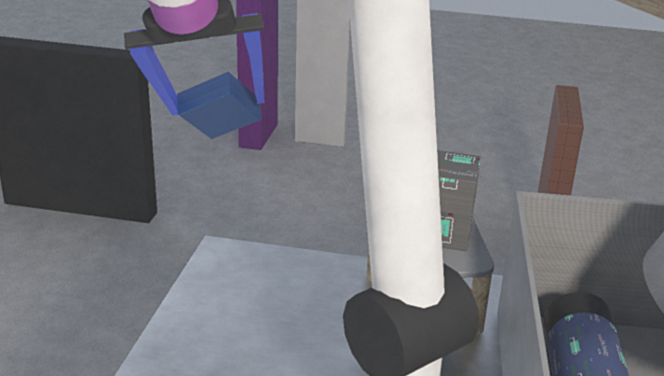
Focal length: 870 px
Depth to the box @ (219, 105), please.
about 905 mm
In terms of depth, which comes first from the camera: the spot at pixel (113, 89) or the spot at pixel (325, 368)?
the spot at pixel (325, 368)
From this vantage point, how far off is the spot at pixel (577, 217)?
about 979 mm
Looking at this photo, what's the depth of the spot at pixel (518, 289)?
about 889 mm
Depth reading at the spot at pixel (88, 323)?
about 2443 mm
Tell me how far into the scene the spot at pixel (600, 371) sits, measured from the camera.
about 843 mm
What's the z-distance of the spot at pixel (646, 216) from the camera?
about 969 mm
